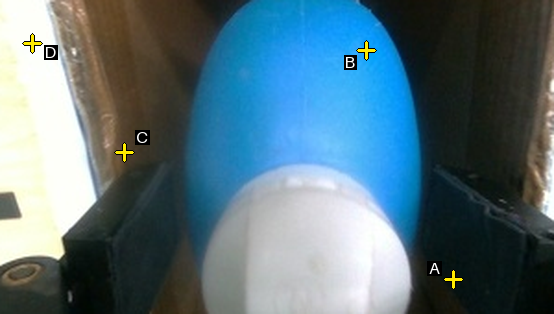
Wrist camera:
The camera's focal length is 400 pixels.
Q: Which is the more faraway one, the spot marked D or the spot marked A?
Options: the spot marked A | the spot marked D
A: the spot marked D
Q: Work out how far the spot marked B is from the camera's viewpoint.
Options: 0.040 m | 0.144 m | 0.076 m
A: 0.076 m
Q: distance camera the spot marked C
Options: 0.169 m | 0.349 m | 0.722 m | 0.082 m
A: 0.082 m
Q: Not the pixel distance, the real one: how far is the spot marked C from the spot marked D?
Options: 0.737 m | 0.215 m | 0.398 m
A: 0.215 m
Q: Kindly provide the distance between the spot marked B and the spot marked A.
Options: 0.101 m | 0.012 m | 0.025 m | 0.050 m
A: 0.050 m
